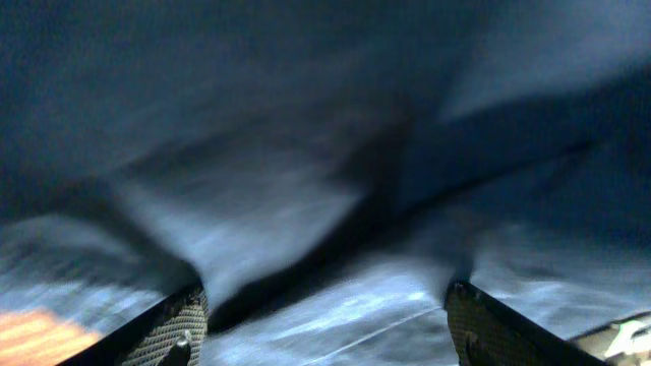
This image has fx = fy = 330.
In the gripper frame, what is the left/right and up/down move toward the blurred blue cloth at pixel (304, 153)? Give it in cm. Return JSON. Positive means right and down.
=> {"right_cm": -0.4, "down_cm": -4.7}
